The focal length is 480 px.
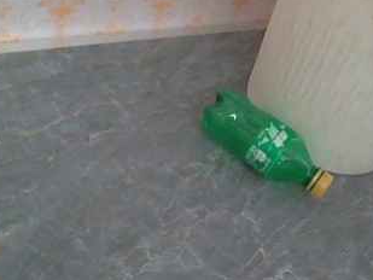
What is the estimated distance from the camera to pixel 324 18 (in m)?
0.459

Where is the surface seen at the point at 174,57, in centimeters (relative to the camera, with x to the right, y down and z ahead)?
(-1.5, -11.4, 65.5)

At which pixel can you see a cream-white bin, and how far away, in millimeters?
(331, 71), 479 millimeters

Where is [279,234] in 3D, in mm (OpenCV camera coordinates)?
(98, 100, 495)

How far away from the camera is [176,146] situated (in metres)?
0.545

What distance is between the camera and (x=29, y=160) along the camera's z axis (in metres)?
0.484

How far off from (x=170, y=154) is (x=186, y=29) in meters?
0.268

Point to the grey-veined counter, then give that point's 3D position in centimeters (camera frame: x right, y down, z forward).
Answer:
[91,240], at (-8.6, 9.2, 44.2)

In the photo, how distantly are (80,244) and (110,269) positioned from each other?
1.43 inches

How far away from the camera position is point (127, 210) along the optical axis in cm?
47.2

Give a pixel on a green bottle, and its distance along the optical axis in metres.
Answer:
(258, 146), 0.509 metres

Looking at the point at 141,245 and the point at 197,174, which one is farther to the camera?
the point at 197,174

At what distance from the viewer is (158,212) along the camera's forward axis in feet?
1.576

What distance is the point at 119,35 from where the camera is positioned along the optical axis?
668mm

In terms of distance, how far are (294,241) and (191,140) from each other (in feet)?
0.537

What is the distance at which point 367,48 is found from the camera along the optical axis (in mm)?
439

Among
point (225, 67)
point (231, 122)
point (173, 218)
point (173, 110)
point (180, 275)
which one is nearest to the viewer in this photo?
point (180, 275)

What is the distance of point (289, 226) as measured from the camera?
1.657 ft

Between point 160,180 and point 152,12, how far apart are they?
0.294 metres

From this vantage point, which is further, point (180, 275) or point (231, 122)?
point (231, 122)
